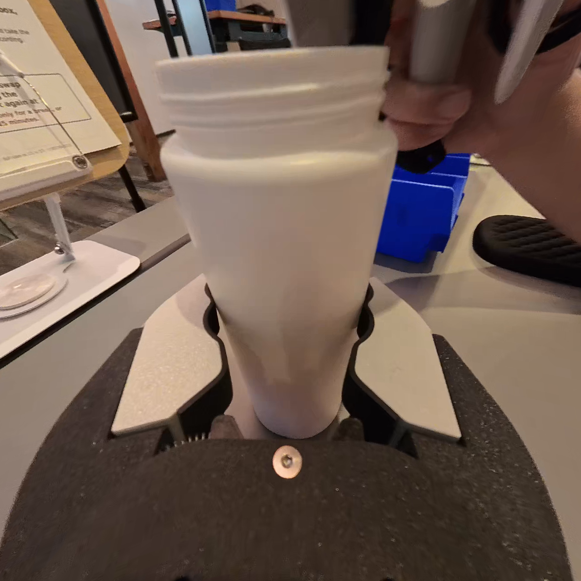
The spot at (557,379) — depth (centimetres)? 19.9 centimetres
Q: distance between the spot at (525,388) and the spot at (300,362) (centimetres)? 21.2 centimetres
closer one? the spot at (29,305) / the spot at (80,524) the spot at (80,524)
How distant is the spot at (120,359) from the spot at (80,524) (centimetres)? 4.1 centimetres
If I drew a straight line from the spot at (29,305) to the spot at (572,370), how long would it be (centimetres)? 54.5 centimetres
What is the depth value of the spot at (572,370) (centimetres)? 20.4 centimetres
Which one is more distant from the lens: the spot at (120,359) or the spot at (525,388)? the spot at (525,388)
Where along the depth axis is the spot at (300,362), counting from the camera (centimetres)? 10.3 centimetres
